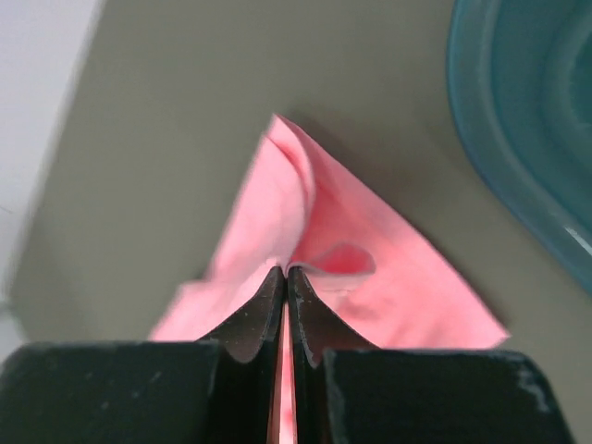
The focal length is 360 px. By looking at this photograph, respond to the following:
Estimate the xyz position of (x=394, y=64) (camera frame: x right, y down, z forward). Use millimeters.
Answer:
(61, -100, 223)

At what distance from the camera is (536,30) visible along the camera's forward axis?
0.172 meters

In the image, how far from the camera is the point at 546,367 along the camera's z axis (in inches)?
7.88

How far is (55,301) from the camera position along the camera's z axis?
580 millimetres

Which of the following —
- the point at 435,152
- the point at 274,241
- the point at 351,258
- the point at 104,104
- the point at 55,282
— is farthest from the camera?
the point at 55,282

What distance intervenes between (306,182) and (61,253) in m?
0.466

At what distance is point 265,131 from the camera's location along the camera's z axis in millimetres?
287

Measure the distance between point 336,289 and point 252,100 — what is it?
0.536ft

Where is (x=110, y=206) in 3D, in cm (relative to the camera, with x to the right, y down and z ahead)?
(-22.6, -2.2, 43.8)

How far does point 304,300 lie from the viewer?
4.19 inches

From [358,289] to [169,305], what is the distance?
0.236 meters

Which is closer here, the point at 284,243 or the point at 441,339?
the point at 441,339

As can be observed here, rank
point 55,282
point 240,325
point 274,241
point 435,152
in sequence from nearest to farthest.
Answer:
point 240,325
point 435,152
point 274,241
point 55,282

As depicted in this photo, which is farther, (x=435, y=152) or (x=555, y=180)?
(x=435, y=152)

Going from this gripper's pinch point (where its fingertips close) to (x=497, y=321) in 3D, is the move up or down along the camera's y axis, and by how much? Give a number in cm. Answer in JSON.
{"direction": "down", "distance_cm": 3.6}

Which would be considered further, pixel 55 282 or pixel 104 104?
pixel 55 282

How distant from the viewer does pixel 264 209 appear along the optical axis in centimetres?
28.2

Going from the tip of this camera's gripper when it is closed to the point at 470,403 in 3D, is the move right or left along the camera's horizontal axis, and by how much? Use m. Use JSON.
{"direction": "right", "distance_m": 0.019}

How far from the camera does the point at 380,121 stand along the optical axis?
9.18 inches

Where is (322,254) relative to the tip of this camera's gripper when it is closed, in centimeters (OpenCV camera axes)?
(2.2, 0.1, 10.8)

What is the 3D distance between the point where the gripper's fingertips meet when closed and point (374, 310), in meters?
0.121

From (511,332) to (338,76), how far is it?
0.193m

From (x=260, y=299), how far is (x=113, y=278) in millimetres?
419

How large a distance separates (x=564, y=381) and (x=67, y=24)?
548 mm

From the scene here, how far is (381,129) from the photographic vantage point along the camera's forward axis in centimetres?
23.4

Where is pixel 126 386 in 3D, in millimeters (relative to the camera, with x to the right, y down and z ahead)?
(-15, 14, 31)

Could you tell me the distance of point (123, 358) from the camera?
1.30 inches
